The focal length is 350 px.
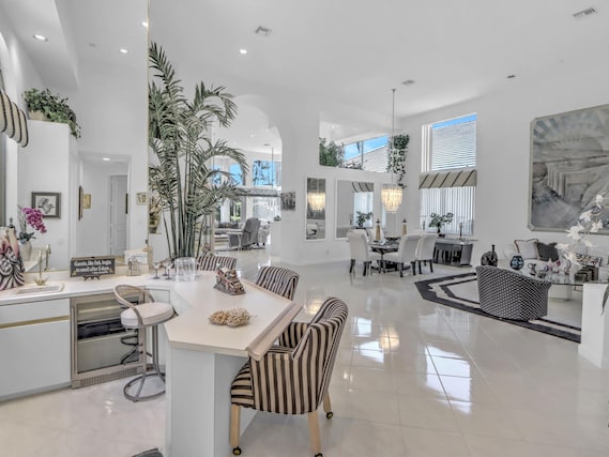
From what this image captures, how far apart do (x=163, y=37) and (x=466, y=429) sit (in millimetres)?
6647

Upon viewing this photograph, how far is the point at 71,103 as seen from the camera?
127 inches

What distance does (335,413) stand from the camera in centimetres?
254

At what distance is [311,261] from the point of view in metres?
9.19

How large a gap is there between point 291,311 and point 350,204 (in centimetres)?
787

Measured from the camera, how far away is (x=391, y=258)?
763cm

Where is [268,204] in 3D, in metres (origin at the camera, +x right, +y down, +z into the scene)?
(-1.76, -1.14, 17.03)

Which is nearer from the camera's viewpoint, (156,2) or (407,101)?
(156,2)

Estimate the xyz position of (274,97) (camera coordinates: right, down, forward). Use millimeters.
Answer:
(-711, -3107, 8374)

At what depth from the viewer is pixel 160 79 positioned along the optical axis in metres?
4.60

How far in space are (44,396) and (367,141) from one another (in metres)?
10.8

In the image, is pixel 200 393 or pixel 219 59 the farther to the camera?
pixel 219 59

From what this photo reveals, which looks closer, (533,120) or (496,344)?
(496,344)

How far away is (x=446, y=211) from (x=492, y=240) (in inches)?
59.2

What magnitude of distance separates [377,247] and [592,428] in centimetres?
550

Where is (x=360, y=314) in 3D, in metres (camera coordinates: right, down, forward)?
(0.79, 1.21, 4.95)

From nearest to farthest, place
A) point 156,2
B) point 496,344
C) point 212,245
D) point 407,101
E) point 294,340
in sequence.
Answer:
point 294,340, point 496,344, point 156,2, point 212,245, point 407,101

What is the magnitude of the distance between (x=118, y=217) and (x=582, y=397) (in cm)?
431

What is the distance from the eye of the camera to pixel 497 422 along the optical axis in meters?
2.45

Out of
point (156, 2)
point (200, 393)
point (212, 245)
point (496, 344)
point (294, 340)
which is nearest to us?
point (200, 393)

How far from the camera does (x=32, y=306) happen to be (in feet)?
8.56

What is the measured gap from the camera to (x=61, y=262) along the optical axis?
124 inches

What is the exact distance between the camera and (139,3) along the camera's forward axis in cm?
366
